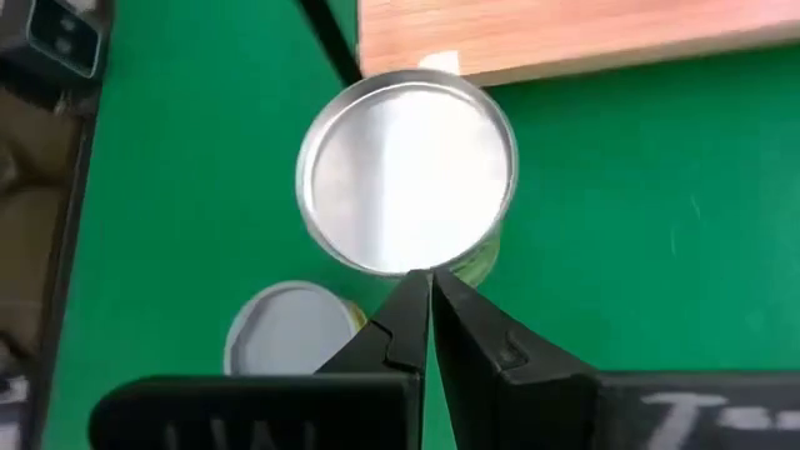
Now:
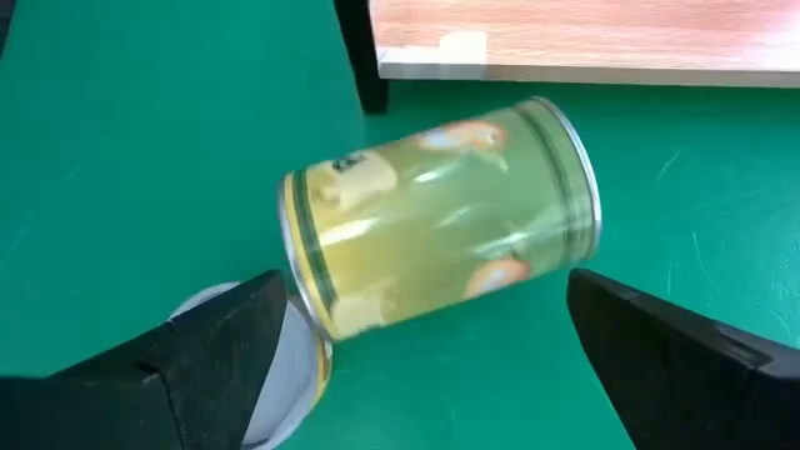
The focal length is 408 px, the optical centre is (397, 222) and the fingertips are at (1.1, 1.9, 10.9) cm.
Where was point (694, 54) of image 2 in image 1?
[645, 33]
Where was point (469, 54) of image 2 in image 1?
[446, 70]
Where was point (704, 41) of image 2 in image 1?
[653, 21]
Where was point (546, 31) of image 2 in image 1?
[509, 40]
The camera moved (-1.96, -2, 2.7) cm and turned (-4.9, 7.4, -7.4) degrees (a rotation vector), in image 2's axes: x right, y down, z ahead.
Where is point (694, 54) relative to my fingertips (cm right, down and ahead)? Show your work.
Match in image 1: (645, 33)
Lens distortion: small
Without the rotation = (645, 33) rotated by (4.9, -7.4, 7.4) degrees = (609, 34)
Parallax in x = 609 - 694 = -85 px
Pixels from centre = 609 - 397 = 212 px
Depth = (focal length * move right - pixels from centre * move ahead) / parallax = (408 * (-1.96) - 212 * 2.7) / (-85) = (-799.68 - 572.4) / (-85) = -1372.08 / (-85) = 16.1 cm
Right of the camera ~ 11.9 cm
Down from the camera ~ -6.7 cm
From the fingertips = (right, down, depth) - fingertips = (11.9, -6.7, 16.1) - (1.1, 1.9, 10.9) = (10.8, -8.6, 5.2) cm
Between the fingers? no
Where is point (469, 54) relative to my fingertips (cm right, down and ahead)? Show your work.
Match in image 1: (446, 70)
Lens distortion: small
Without the rotation = (446, 70) rotated by (4.9, -7.4, 7.4) degrees = (416, 35)
Parallax in x = 416 - 469 = -53 px
Pixels from centre = 416 - 397 = 19 px
Depth = (focal length * move right - pixels from centre * move ahead) / parallax = (408 * (-1.96) - 19 * 2.7) / (-53) = (-799.68 - 51.3) / (-53) = -850.98 / (-53) = 16.1 cm
Right of the camera = (x - centre x) * depth / focal length = (469 - 397) * 16.1 / 408 = 2.8 cm
Down from the camera = (y - centre y) * depth / focal length = (54 - 222) * 16.1 / 408 = -6.6 cm
From the fingertips = (right, down, depth) - fingertips = (2.8, -6.6, 16.1) - (1.1, 1.9, 10.9) = (1.7, -8.5, 5.2) cm
Between the fingers? no
